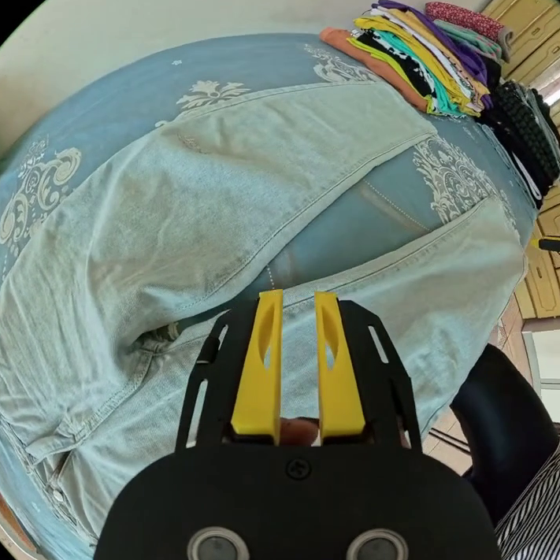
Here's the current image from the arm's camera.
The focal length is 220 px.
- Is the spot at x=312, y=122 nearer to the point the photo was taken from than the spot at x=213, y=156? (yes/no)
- No.
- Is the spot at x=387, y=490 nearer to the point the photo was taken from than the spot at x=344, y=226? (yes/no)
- Yes.
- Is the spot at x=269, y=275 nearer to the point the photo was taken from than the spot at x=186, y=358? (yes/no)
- No.
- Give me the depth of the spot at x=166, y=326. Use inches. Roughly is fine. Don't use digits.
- Eight inches.
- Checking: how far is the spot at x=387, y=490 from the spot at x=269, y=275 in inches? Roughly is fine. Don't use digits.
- Eight inches.
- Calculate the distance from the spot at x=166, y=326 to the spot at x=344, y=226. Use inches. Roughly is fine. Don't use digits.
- Nine inches.
